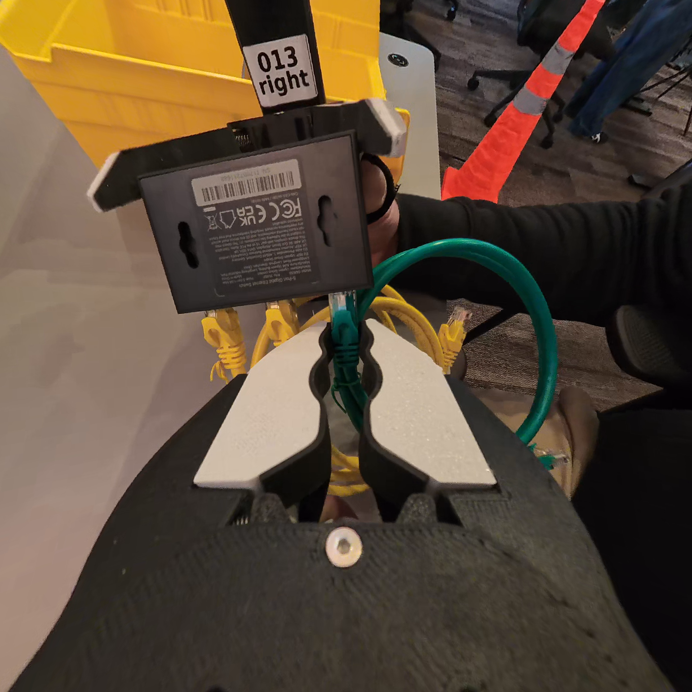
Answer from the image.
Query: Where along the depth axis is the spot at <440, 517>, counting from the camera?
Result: Around 6.1 cm
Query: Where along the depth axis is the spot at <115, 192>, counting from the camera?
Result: Around 10.6 cm
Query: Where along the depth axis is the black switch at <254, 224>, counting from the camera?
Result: Around 10.6 cm
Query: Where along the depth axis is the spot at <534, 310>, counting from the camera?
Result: Around 14.1 cm
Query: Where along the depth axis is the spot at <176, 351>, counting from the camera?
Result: Around 22.5 cm
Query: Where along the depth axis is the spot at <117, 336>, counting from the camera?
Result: Around 22.1 cm
